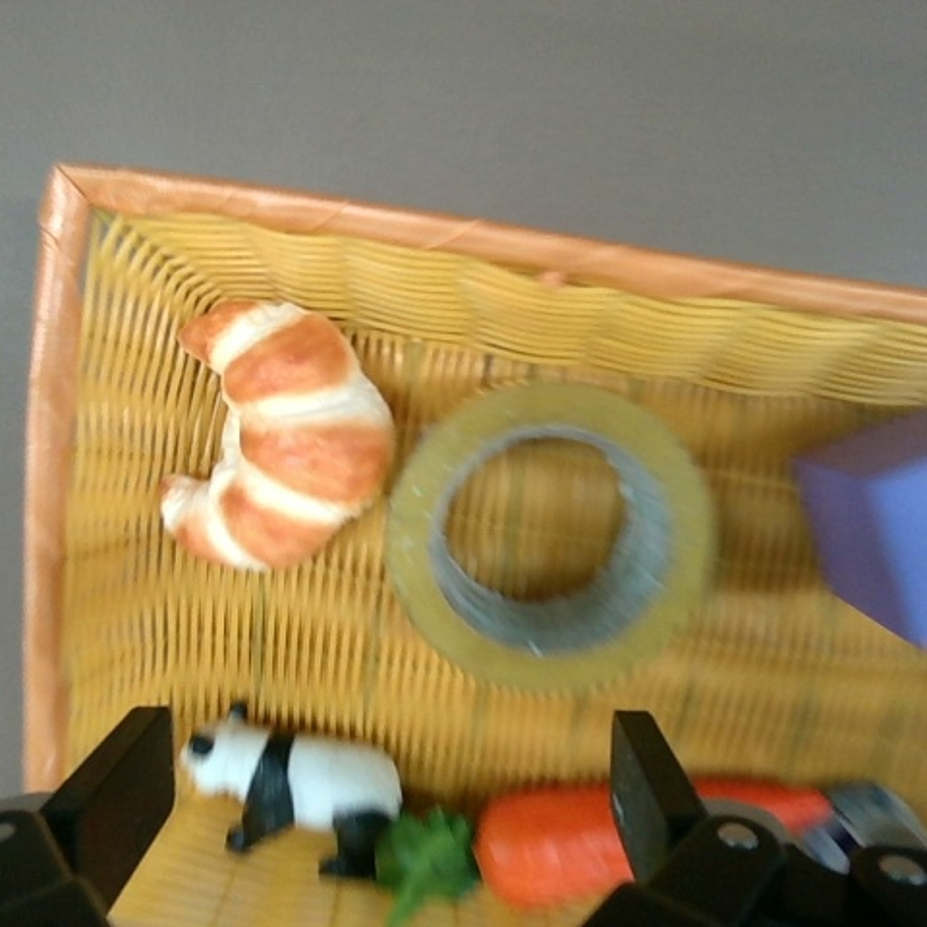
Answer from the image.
Operator: How far apart are the fingertips and the tape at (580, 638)?
Robot: Distance from the fingertips to the tape: 122 millimetres.
Operator: How far apart are the fingertips and the basket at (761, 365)?
Robot: Distance from the fingertips to the basket: 195 millimetres.
